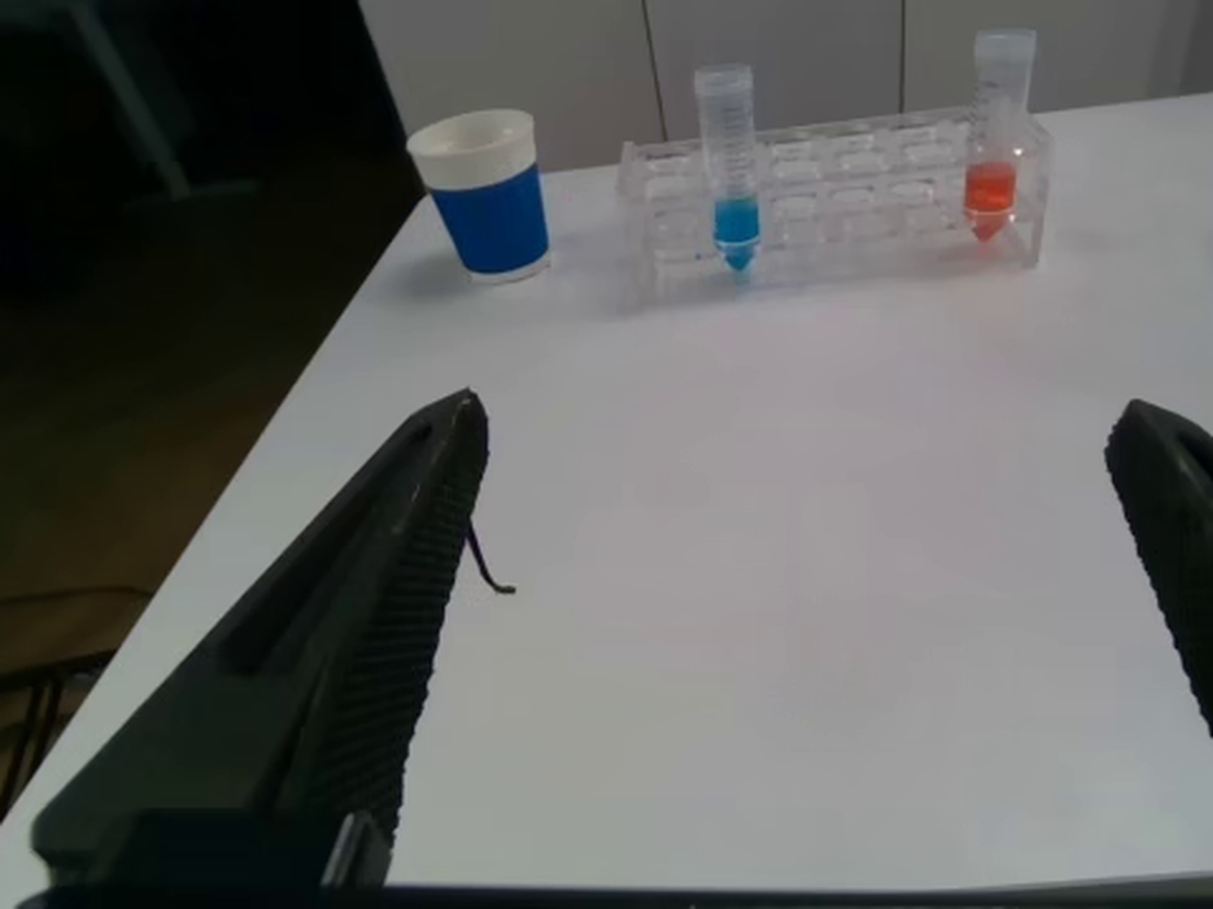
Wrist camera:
The real-world width of the blue-banded paper cup is close to 6.3 cm.
The estimated depth of the blue-banded paper cup from the camera is 47.1 cm.
Measured along its longest side, the blue-banded paper cup is about 10.7 cm.
